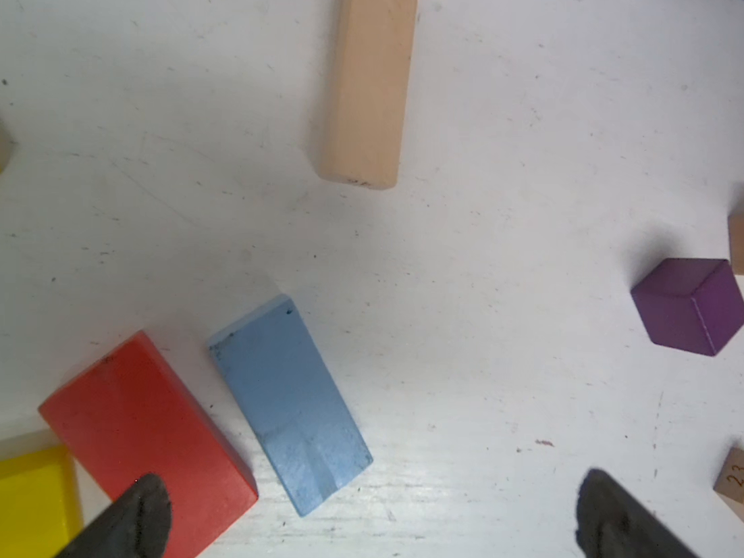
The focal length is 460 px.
If the image's left-right axis were reversed, which side of the red block near (133, 425) would the blue block near (263, 352) be on: right or left? -> Left.
Would a gripper moving from the blue block near (263, 352) to the red block near (133, 425) need to go leftward in the frame? -> Yes.
